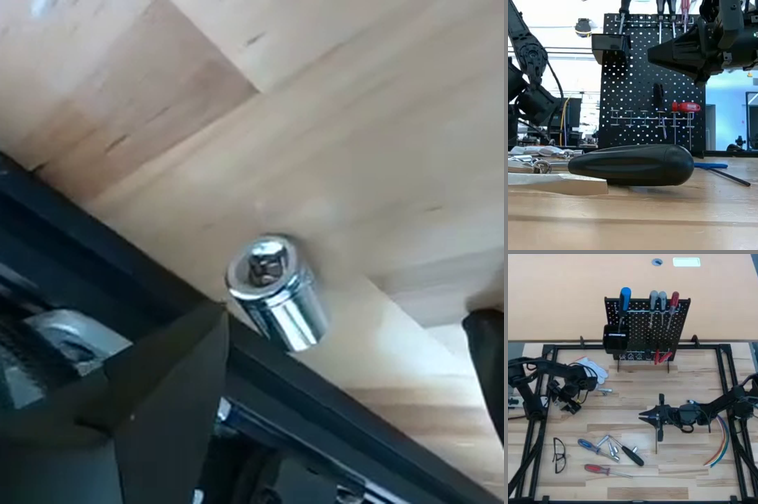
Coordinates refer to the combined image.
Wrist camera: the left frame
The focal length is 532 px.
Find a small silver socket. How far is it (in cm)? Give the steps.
Location: (274, 285)
Edges: (240, 306), (311, 285)
Span in pixels = sqrt((311 - 240)**2 + (306 - 285)**2) = 74 px
Actual span ~ 1.3 cm
Distance = focal length * actual span / span in pixels = 532 * 1.3 / 74 = 9.3 cm
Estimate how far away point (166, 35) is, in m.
0.066
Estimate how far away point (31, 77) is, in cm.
8.0
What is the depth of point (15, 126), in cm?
9.0
